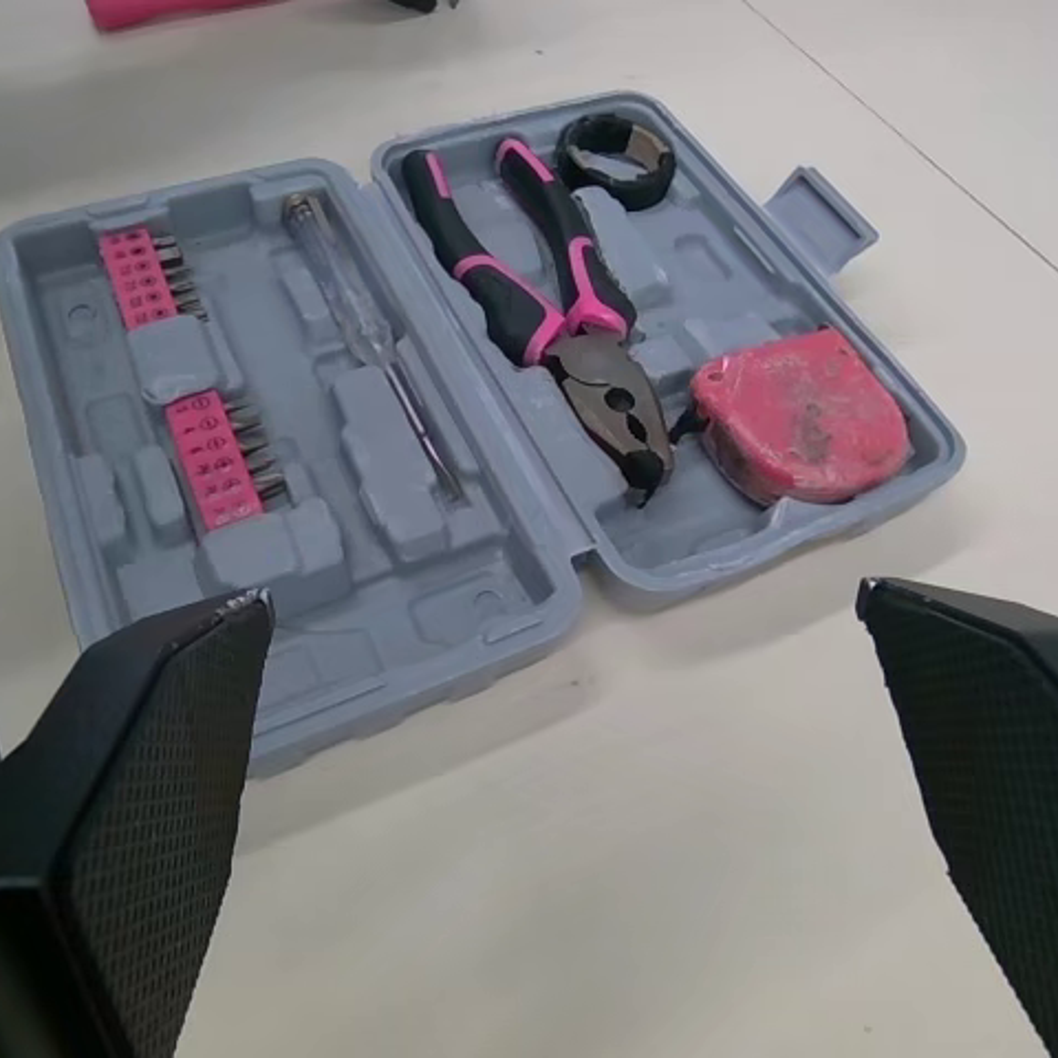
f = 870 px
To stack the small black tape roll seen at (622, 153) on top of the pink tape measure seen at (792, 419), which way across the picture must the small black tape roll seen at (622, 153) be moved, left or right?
right
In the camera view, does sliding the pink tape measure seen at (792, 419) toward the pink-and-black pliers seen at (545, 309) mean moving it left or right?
left
